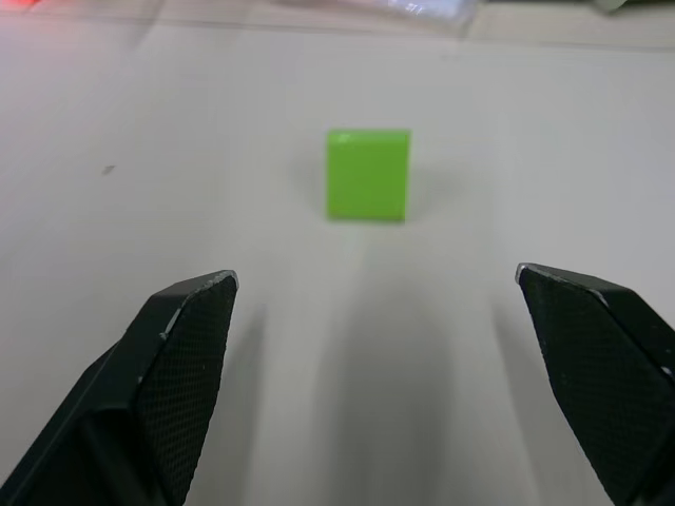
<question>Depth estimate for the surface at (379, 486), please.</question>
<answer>Estimated at 9.4 cm.</answer>
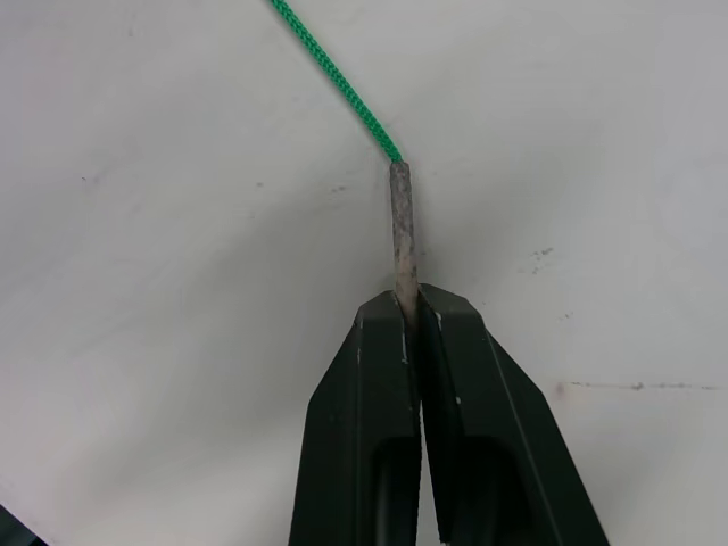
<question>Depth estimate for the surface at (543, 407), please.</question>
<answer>Estimated at 6.4 cm.</answer>
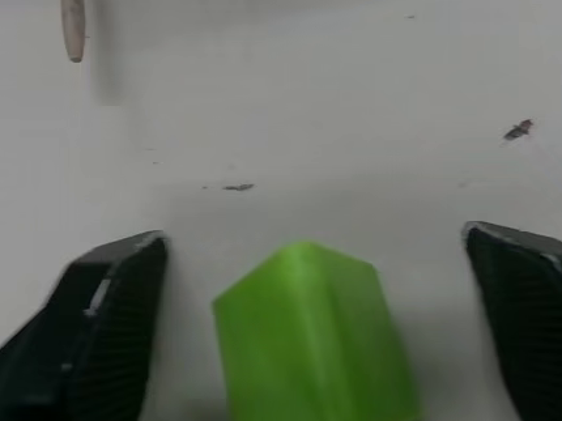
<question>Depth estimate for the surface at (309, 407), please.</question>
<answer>Estimated at 7.1 cm.</answer>
